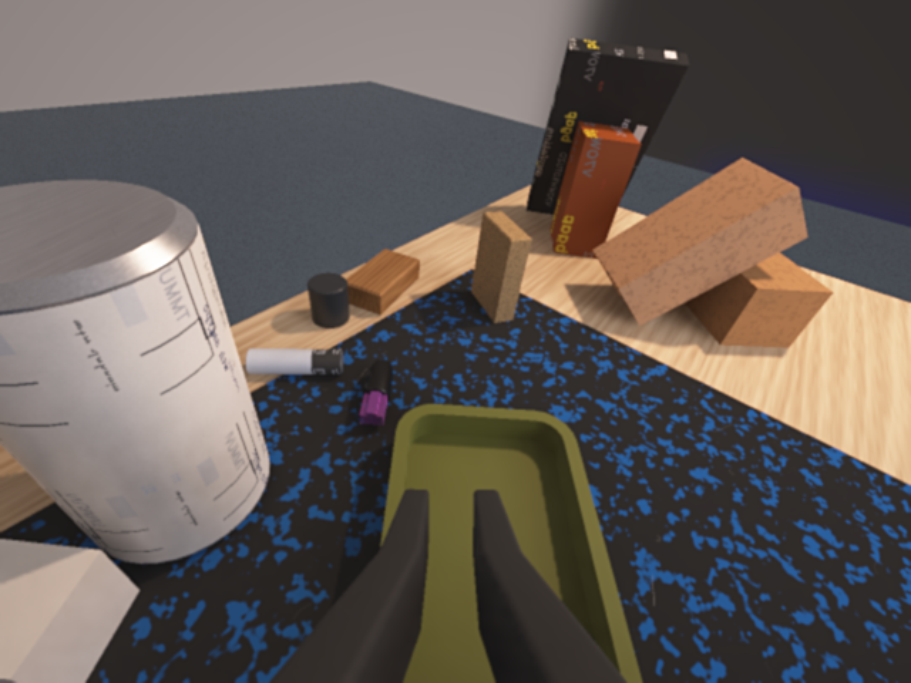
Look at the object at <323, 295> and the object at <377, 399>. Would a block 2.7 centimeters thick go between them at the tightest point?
yep
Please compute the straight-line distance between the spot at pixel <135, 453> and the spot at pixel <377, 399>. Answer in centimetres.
10.9
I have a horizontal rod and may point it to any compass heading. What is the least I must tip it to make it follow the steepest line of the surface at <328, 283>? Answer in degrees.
0
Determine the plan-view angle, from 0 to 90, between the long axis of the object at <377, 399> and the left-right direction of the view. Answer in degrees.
89
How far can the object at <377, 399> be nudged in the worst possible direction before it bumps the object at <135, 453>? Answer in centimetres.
4.4
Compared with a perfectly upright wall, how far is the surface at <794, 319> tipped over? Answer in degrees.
0
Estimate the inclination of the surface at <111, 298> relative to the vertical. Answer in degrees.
1
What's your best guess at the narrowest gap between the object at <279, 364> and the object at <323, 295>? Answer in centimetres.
3.1
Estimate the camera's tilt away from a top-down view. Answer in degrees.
50
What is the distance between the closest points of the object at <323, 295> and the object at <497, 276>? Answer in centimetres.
9.4
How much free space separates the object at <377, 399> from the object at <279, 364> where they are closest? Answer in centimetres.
1.6
